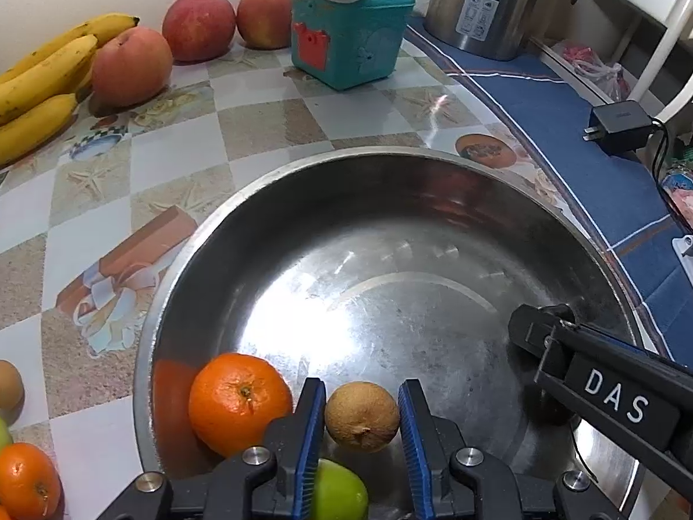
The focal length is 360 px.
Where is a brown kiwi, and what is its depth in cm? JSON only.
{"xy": [363, 418], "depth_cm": 10.7}
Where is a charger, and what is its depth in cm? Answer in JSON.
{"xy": [621, 127], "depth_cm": 26.0}
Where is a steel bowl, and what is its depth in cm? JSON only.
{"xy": [386, 266], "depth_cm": 18.5}
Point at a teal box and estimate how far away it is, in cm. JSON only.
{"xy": [347, 45], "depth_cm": 21.9}
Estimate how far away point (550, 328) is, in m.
0.135
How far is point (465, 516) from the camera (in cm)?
6.2
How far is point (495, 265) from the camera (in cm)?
19.4
